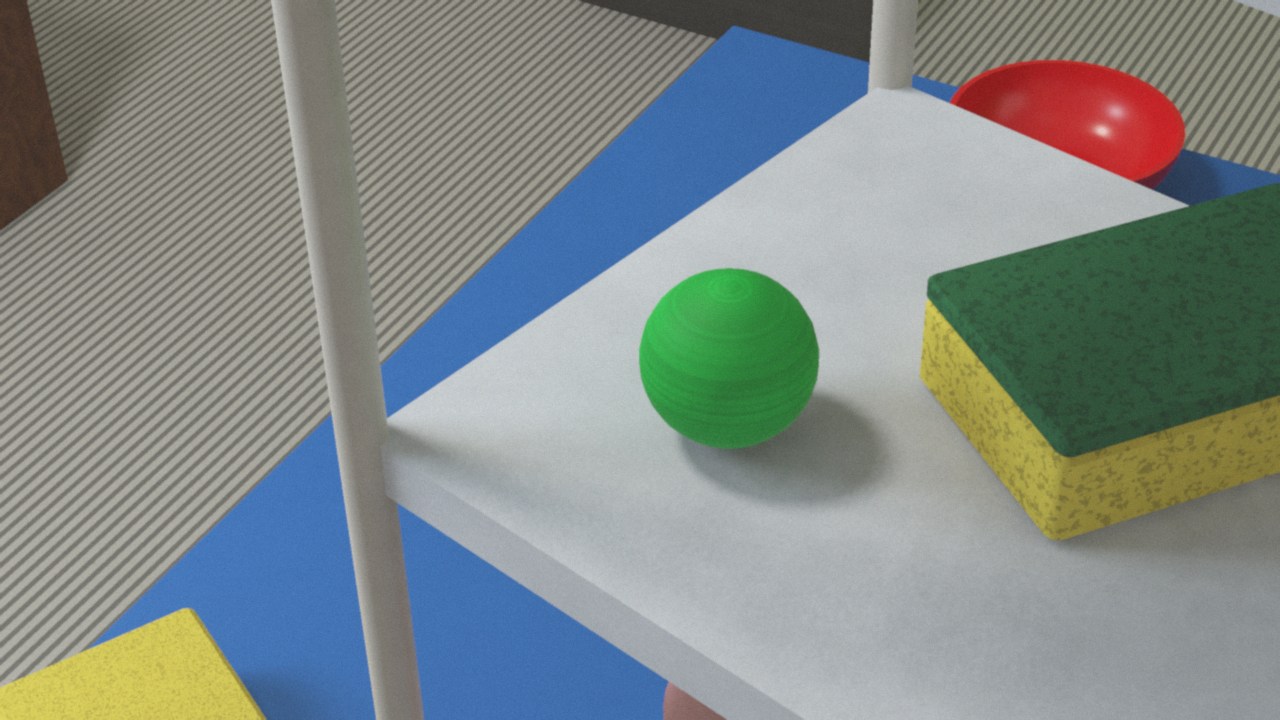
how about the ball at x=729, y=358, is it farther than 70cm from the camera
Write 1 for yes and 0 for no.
0
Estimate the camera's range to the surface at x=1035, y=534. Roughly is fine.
Depth: 48cm.
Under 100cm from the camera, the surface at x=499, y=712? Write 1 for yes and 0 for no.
1
